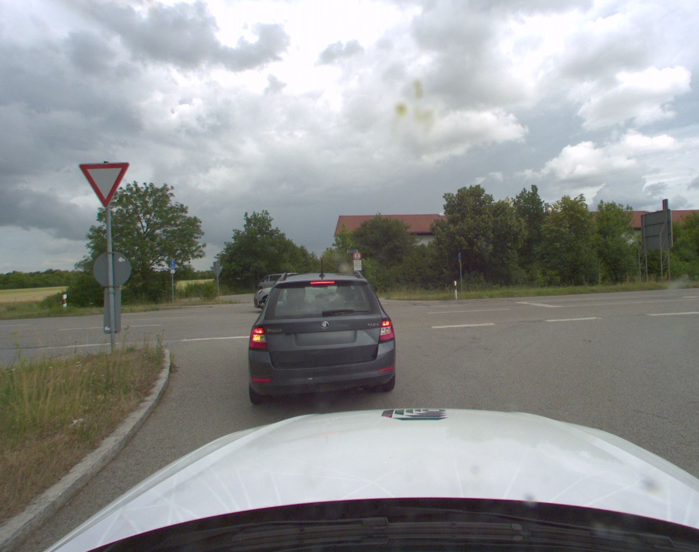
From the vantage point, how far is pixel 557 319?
9.65 meters

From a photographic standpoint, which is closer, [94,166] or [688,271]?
[94,166]

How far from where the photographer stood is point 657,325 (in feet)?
25.9

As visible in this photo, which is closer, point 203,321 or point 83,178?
point 83,178

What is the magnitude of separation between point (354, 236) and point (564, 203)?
1881 centimetres

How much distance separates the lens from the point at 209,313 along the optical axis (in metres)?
19.1

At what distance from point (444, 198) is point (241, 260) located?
24167 millimetres

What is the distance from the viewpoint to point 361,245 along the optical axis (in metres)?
36.7

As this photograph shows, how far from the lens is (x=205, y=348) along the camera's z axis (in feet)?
28.1

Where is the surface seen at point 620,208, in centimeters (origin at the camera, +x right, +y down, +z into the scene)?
(2674, -653, 3440)

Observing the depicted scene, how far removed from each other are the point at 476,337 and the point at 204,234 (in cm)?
2817

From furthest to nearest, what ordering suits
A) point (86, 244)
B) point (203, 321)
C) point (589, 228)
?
1. point (589, 228)
2. point (86, 244)
3. point (203, 321)

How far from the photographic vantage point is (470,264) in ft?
99.2

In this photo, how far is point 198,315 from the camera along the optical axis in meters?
18.2

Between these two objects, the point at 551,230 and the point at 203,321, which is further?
the point at 551,230

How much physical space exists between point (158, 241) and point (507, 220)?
984 inches

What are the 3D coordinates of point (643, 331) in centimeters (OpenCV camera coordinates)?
(616, 116, 733)

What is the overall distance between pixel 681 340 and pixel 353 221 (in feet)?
159

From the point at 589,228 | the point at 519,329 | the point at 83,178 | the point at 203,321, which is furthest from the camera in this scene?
the point at 589,228

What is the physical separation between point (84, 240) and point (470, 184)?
27.9 m

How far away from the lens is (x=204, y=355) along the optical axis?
25.4 ft

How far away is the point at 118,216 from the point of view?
28.8m

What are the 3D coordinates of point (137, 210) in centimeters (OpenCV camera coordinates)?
(-1397, -445, 2873)
